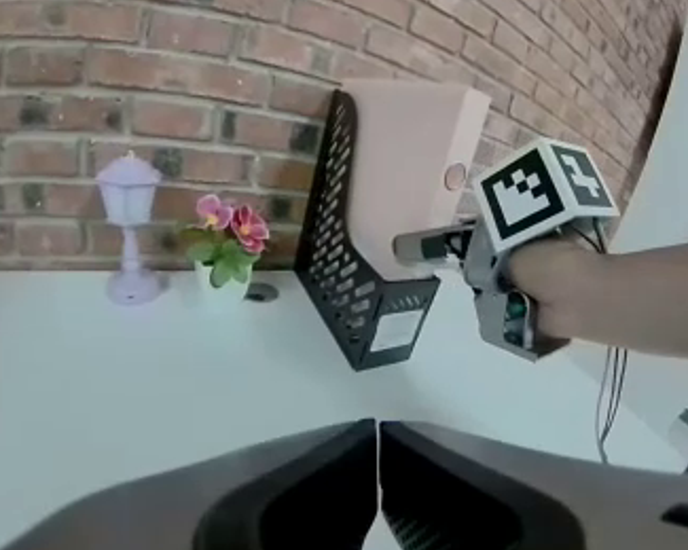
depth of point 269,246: 53.8 centimetres.
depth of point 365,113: 38.7 centimetres.
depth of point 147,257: 45.7 centimetres.
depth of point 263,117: 42.8 centimetres.
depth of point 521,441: 32.9 centimetres.
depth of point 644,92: 76.8 centimetres.
